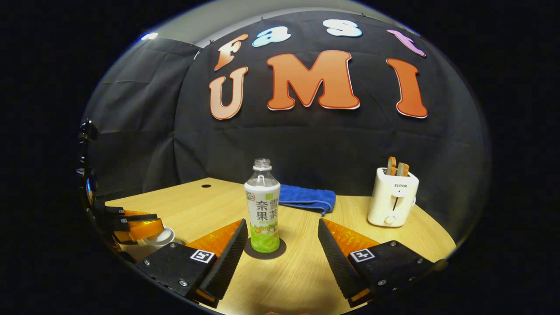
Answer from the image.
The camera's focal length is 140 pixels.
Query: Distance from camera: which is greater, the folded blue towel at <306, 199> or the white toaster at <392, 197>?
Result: The more distant is the folded blue towel.
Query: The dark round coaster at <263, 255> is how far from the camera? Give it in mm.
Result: I'd estimate 224 millimeters.
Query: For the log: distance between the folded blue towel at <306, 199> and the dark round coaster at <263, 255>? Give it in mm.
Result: Estimated: 270 millimeters.
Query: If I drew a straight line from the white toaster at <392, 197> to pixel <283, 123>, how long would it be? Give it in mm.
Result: It comes to 491 millimeters.
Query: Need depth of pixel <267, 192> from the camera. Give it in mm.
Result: About 198 millimeters.
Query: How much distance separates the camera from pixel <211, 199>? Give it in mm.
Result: Its depth is about 497 millimeters.
